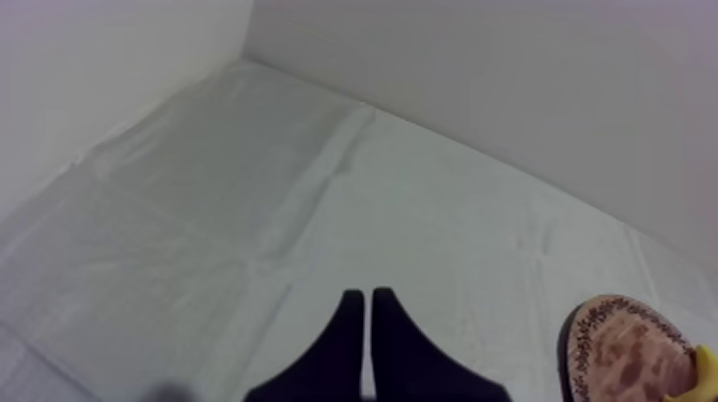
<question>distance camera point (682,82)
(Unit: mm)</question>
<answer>approximately 530 mm</answer>
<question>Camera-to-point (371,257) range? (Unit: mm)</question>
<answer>approximately 408 mm</answer>
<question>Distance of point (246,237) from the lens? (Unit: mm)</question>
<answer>approximately 380 mm</answer>
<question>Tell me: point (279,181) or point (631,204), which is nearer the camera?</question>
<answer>point (279,181)</answer>
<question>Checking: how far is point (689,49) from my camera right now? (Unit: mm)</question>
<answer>approximately 503 mm</answer>
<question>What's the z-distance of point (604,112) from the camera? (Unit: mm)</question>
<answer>approximately 585 mm</answer>
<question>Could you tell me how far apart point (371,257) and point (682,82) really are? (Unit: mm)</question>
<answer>approximately 620 mm</answer>
